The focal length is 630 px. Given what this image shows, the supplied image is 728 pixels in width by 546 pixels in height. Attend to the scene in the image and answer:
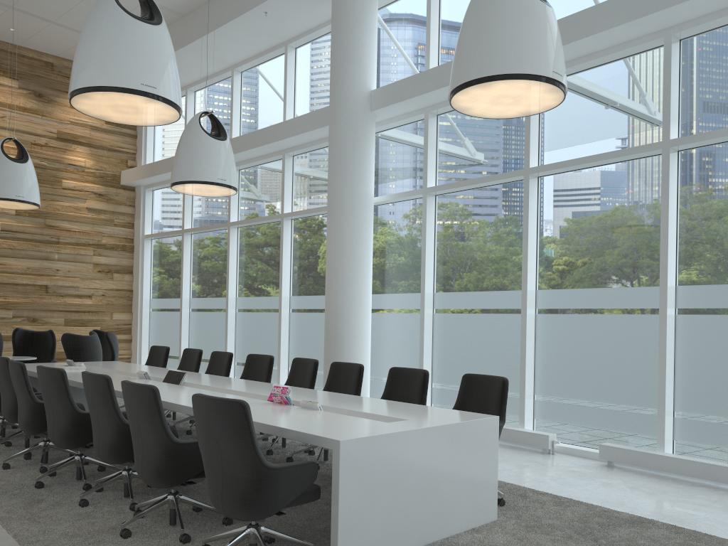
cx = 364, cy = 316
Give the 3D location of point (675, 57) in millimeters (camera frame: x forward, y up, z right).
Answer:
(6123, 2520, 3028)

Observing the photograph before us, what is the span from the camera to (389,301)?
9123 millimetres

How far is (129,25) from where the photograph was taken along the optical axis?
488cm

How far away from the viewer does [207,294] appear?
12544 mm

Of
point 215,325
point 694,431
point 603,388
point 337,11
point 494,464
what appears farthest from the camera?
point 215,325

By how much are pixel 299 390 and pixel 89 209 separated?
383 inches

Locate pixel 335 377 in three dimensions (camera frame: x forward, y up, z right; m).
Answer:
(6.38, -0.61, -0.29)

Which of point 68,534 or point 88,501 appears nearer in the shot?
point 68,534

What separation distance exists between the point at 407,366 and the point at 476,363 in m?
1.21

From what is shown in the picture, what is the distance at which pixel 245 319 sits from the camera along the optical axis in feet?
38.3

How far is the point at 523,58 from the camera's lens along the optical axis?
14.3 feet

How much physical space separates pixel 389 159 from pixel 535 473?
5.16 metres

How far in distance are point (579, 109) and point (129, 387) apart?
5.62 metres

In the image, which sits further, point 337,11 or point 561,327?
point 337,11

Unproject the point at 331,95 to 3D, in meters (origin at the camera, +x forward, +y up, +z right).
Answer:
(8.77, 3.08, -0.45)

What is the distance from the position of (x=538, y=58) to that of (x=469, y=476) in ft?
9.56

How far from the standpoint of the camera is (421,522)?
386cm

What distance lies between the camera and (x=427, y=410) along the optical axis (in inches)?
183

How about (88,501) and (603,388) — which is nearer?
(88,501)

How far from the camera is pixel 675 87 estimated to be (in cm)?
612

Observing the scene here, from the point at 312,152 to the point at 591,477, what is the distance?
22.8 feet

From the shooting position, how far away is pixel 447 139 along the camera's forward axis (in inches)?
331

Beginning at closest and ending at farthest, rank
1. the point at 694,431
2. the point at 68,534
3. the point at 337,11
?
the point at 68,534, the point at 694,431, the point at 337,11
